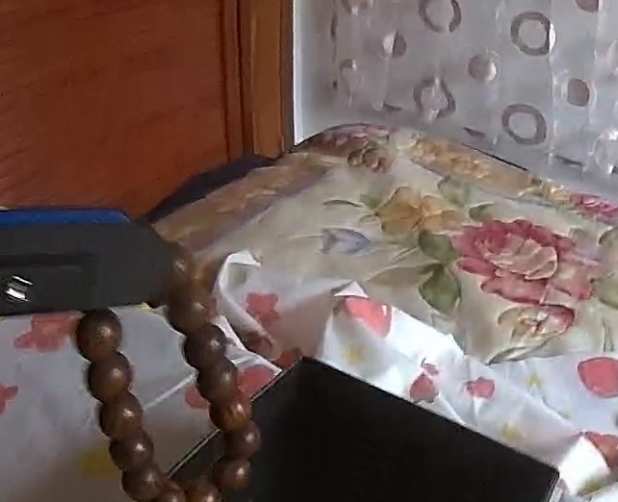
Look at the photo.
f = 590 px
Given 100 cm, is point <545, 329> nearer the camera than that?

Yes

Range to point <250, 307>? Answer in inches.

The camera is 30.3 in from point <250, 307>.

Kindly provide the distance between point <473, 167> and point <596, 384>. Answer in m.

Looks like 0.669 m.

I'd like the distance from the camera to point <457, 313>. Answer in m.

It's about 0.818 m away.

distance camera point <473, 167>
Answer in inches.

Roughly 48.9 in from the viewpoint.

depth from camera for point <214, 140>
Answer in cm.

I'd say 127.1 cm.

